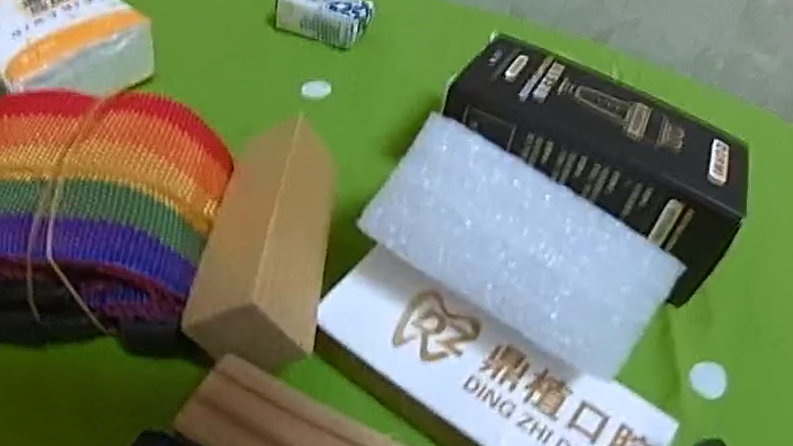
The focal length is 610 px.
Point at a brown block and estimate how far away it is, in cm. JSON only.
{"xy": [254, 298], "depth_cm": 11.0}
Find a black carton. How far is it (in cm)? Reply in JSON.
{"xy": [662, 170], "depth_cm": 14.0}
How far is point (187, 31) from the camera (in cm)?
20.5
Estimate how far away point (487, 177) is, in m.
0.112
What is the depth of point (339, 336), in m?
0.123
